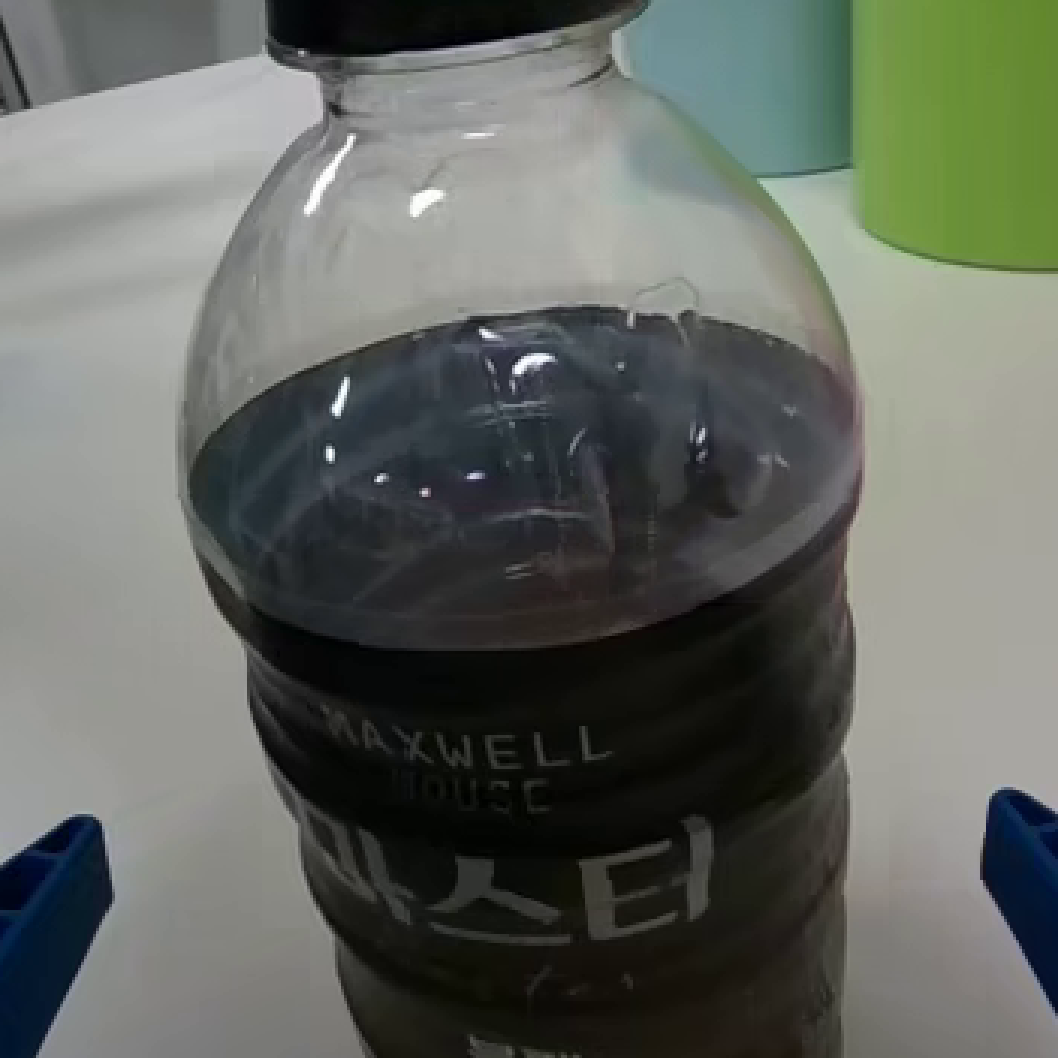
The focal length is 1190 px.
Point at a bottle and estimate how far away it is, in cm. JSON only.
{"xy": [522, 489], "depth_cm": 9.5}
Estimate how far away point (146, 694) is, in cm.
28.5
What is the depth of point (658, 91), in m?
0.56
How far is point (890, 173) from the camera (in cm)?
45.5
